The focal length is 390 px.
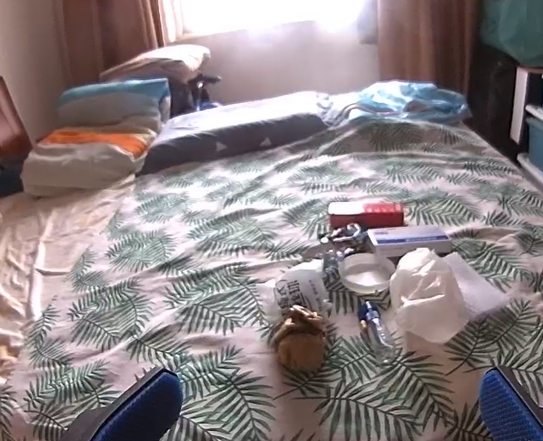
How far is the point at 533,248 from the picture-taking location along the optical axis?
1.907 feet

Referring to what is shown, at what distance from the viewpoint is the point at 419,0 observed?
1828 mm

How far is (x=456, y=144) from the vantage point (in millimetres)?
1024

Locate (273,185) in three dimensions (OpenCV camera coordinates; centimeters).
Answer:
(0.3, -8.6, 97.0)

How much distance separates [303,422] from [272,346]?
12.9 cm

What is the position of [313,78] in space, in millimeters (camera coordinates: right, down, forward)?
(236, -861, 2261)

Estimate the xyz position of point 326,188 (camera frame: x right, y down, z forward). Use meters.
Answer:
(0.127, -0.076, 0.908)

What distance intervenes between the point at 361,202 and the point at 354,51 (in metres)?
1.686

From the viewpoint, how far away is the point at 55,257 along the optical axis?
0.871m

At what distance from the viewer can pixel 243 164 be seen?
1.137 metres

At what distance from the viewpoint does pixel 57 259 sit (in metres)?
0.855

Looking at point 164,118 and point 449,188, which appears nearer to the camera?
point 449,188

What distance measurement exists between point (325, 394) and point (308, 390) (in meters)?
0.021

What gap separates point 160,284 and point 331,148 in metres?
0.634

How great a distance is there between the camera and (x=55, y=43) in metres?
2.192

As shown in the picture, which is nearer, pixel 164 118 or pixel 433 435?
pixel 433 435

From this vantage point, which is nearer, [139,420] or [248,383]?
[139,420]

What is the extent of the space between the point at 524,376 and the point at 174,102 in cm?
169.3

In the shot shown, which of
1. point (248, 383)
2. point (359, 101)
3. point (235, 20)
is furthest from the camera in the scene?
point (235, 20)

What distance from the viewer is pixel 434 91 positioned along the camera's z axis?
1.286 metres

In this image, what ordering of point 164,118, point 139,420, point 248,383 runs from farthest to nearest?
point 164,118
point 248,383
point 139,420

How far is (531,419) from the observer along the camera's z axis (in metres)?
0.071

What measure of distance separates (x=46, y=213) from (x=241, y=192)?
0.710m
